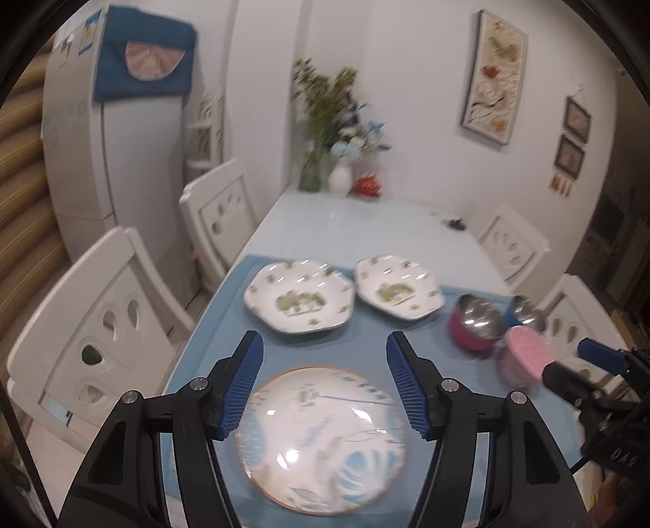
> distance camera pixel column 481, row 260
28.4 inches.
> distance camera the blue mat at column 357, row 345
15.4 inches.
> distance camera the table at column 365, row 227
30.2 inches.
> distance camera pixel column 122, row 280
12.5 inches.
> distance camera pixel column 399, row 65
27.7 inches.
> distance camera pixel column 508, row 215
31.0 inches.
